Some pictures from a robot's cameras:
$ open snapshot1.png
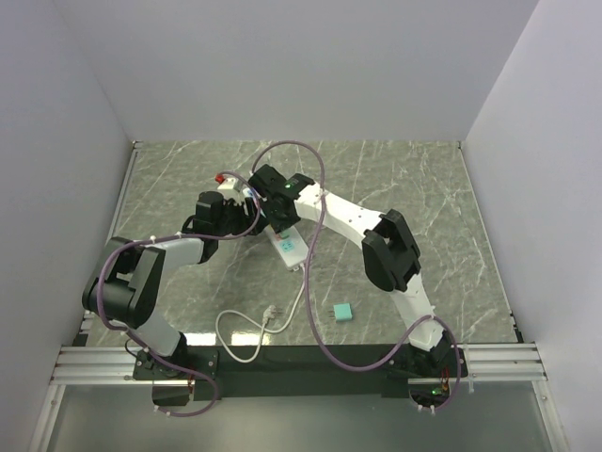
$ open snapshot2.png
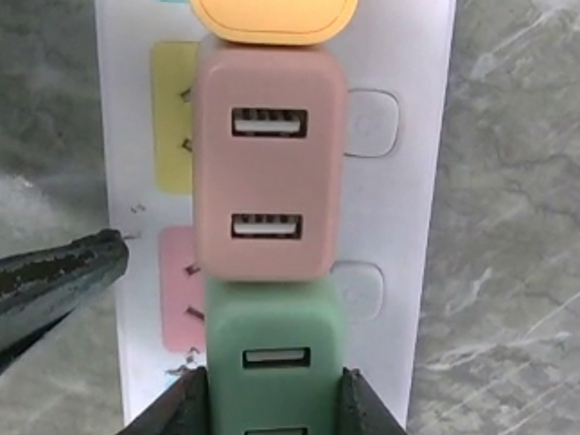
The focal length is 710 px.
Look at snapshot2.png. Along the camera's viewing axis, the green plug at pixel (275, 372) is 0.13 m out.
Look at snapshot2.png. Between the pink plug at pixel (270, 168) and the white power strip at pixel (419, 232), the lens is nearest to the pink plug.
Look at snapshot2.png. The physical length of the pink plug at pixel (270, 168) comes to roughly 0.04 m.
